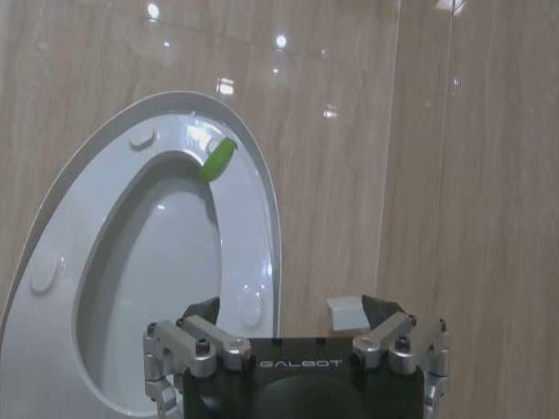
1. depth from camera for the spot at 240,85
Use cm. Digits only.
81.0
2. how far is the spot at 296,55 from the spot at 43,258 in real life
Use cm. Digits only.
67.0
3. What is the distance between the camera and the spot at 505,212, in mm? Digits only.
452
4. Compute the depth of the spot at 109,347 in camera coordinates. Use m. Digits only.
0.446
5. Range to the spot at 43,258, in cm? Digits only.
41.8
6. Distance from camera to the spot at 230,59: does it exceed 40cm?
yes
